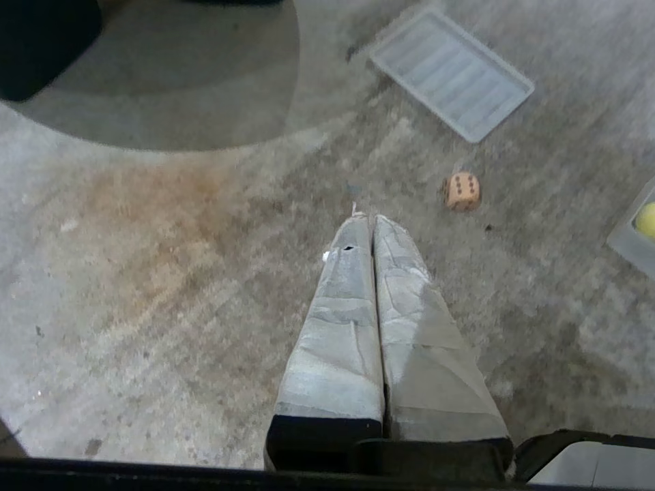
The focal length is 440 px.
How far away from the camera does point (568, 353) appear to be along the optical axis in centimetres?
68.1

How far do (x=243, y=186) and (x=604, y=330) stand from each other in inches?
24.98

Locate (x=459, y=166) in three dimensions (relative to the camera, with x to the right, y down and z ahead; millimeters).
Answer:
(235, -141, 789)

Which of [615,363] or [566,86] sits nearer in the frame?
[615,363]

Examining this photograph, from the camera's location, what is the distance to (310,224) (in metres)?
0.74

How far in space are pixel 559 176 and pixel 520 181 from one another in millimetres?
73

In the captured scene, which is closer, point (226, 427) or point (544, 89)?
point (226, 427)

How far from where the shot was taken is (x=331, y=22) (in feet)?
2.94

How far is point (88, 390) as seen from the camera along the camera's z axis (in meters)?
0.64

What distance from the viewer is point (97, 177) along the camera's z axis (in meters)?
0.76

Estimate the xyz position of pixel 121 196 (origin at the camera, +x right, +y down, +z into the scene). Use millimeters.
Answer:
(-351, -82, 751)

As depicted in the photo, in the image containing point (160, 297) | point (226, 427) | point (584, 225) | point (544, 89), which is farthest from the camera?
point (544, 89)

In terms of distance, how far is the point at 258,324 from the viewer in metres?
0.68

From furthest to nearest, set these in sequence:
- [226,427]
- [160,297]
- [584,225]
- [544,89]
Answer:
[544,89], [584,225], [160,297], [226,427]

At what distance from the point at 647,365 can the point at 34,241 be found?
3.274 ft

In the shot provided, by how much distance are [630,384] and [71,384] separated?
2.762ft

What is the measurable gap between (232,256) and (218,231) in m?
0.05

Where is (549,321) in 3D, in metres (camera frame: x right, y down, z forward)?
(0.353, 0.122, 0.697)

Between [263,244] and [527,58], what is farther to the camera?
[527,58]

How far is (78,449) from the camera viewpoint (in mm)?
612

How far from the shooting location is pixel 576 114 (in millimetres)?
836

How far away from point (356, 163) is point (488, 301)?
324 millimetres

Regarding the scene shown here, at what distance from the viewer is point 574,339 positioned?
68.9 cm
